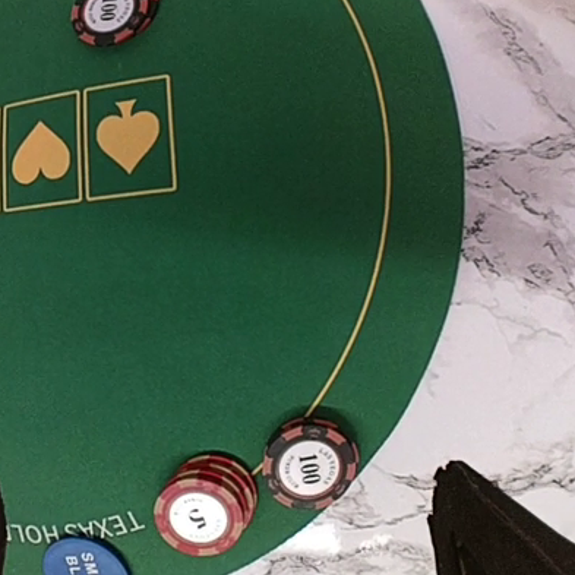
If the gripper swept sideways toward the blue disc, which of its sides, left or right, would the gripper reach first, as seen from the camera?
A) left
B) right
B
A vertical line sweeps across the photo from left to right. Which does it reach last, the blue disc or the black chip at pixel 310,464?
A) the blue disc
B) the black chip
B
